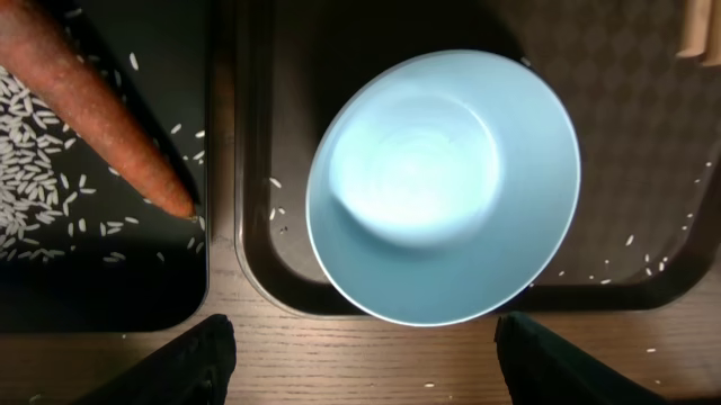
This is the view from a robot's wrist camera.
- Please find the distance between the carrot and the gripper's fingertips.
- 0.149 m
- Please find the distance between the black tray @ (x=317, y=44) and the gripper's fingertips.
- 0.130 m
- Please find the distance between the pale-blue bowl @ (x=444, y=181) and the gripper's fingertips.
- 0.121 m
